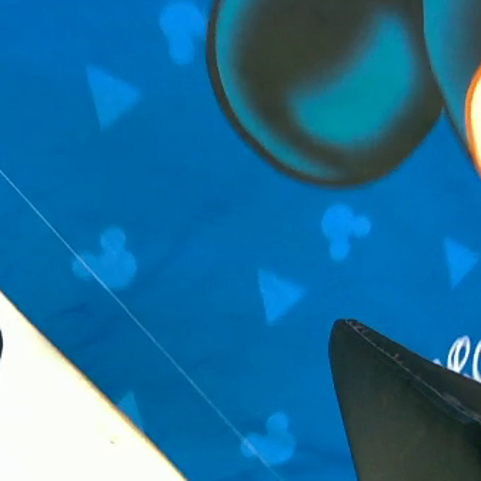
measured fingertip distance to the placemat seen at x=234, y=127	21 cm
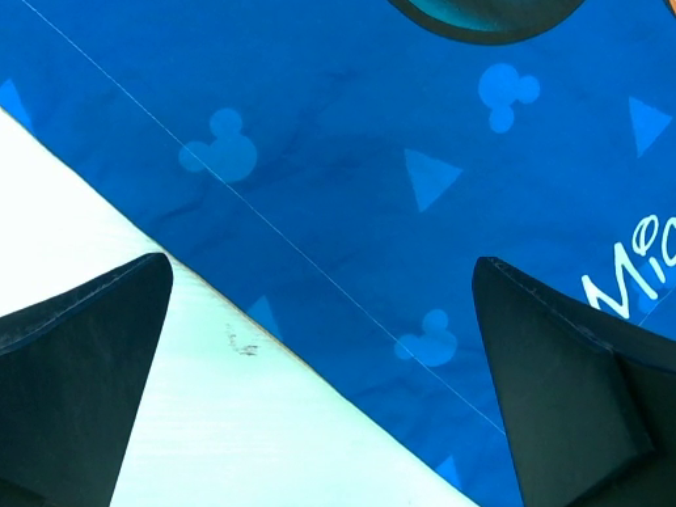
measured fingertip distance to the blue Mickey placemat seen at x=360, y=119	13 cm
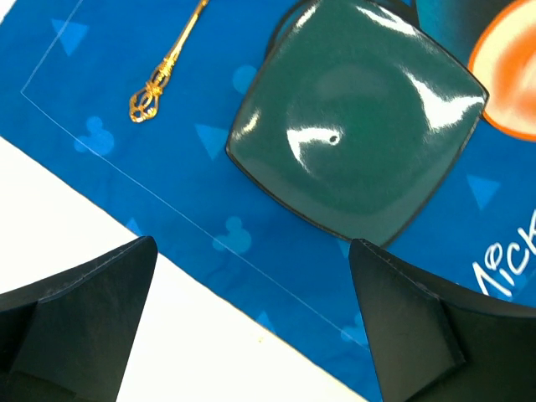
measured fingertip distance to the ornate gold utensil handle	21 cm
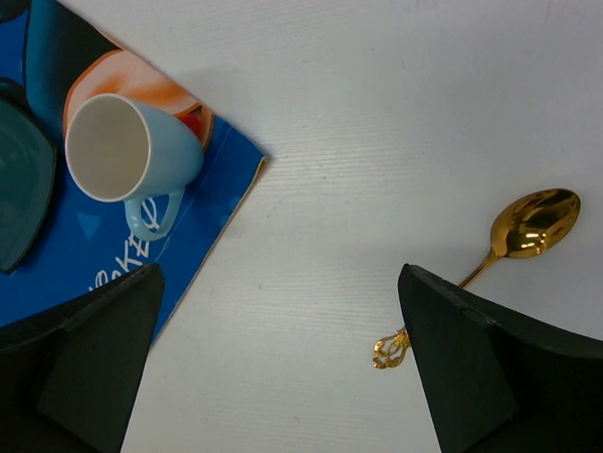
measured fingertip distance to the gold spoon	23 cm
